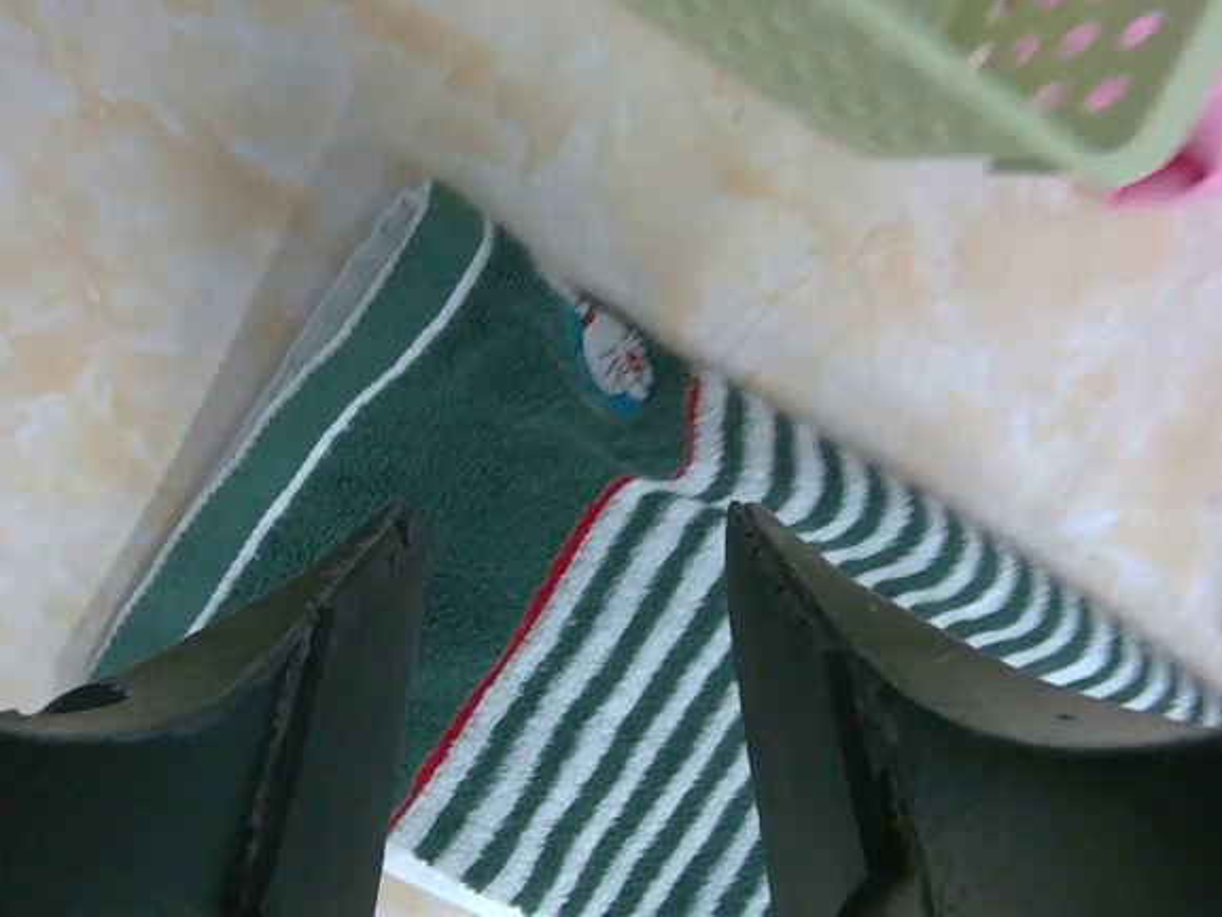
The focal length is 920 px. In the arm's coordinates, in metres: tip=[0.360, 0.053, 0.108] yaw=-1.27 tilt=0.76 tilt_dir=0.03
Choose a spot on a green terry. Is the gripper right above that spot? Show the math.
Green terry: pixel (474, 398)
Spot straight below the gripper: (493, 439)
Offset right in the picture ≈ -0.005 m
Offset up in the picture ≈ 0.011 m
Picture right, in the arm's axes = (cos(yaw), sin(yaw)) = (cos(-1.27), sin(-1.27)) = (0.296, -0.955)
Picture up, in the arm's axes = (-sin(yaw), cos(yaw)) = (0.955, 0.296)
Move = offset right · picture right + offset up · picture up = -0.005 · (0.296, -0.955) + 0.011 · (0.955, 0.296) = (0.009, 0.008) m
Goal = tip + move = (0.360, 0.053) + (0.009, 0.008) = (0.369, 0.061) m
Length of the move = √(0.009² + 0.008²) = 0.012 m
Lined up (within 0.02 m)? 0.012 < 0.02, so yes
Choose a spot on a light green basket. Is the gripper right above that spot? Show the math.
Light green basket: pixel (1010, 30)
Spot straight below the gripper: (493, 439)
Offset right in the picture ≈ 0.127 m
Offset up in the picture ≈ 0.100 m
Picture right, in the arm's axes = (cos(yaw), sin(yaw)) = (cos(-1.27), sin(-1.27)) = (0.296, -0.955)
Picture up, in the arm's axes = (-sin(yaw), cos(yaw)) = (0.955, 0.296)
Move = offset right · picture right + offset up · picture up = 0.127 · (0.296, -0.955) + 0.100 · (0.955, 0.296) = (0.133, -0.092) m
Goal = tip + move = (0.360, 0.053) + (0.133, -0.092) = (0.493, -0.039) m
Length of the move = √(0.133² + (-0.092)²) = 0.162 m
Lined up (within 0.02 m)? 0.162 ≥ 0.02, so no
